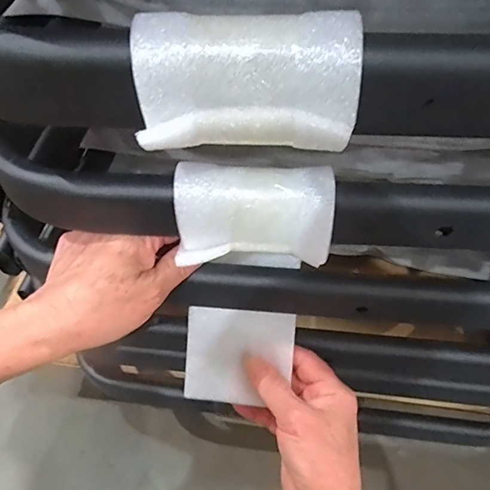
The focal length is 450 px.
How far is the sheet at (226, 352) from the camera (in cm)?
33.3
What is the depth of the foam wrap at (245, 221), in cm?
23.1
